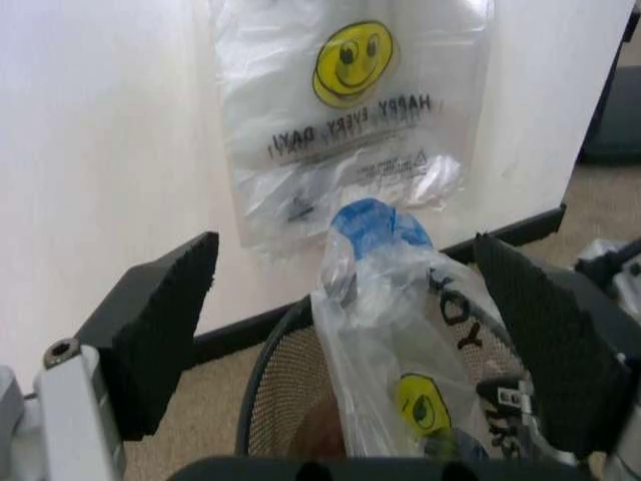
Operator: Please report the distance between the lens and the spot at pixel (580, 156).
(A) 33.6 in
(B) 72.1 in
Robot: (A) 33.6 in
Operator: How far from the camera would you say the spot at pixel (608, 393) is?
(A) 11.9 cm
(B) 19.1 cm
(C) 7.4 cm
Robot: (C) 7.4 cm
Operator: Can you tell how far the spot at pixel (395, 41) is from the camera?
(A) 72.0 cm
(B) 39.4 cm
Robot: (B) 39.4 cm
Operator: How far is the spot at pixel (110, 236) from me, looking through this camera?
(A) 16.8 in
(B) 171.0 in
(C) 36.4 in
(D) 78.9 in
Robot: (A) 16.8 in
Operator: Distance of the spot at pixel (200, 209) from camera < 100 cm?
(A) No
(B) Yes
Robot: (B) Yes
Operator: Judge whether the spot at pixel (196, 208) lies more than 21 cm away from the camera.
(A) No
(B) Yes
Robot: (B) Yes
